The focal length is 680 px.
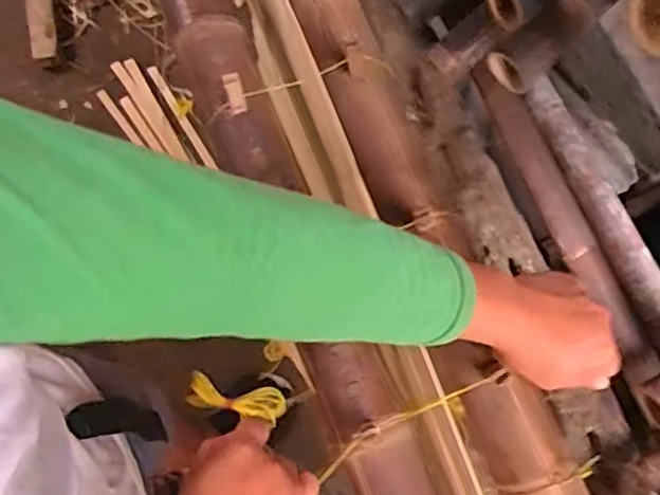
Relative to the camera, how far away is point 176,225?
328 millimetres

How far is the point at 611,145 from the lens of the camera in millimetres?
1778

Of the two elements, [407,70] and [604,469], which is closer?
[604,469]

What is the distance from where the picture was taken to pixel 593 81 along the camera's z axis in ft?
5.783

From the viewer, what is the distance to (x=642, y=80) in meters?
1.662

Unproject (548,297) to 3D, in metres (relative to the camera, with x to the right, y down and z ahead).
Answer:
(0.170, 0.039, 0.533)

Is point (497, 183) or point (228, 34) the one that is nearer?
point (228, 34)

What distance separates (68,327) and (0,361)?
3.6 centimetres

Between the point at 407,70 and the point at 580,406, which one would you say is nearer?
the point at 580,406

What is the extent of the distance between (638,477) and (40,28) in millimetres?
1493

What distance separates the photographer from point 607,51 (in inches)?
67.23

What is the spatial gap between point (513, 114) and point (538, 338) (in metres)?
0.816

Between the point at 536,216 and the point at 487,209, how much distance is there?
0.310 ft

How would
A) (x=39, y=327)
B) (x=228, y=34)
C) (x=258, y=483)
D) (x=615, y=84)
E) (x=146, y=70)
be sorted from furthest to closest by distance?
(x=615, y=84), (x=146, y=70), (x=228, y=34), (x=258, y=483), (x=39, y=327)

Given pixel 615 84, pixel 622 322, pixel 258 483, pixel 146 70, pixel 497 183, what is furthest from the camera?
pixel 615 84

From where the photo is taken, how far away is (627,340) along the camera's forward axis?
1.149 meters

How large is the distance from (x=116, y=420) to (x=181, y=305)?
0.284 m

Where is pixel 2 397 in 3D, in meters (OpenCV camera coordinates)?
(-0.158, 0.072, 0.330)

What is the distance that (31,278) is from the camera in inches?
11.25

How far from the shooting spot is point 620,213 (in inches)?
47.41

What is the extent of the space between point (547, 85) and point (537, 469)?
2.798 feet

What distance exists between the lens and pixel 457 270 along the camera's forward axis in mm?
483

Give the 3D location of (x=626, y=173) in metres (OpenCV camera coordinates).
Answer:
(0.763, -0.189, 1.761)
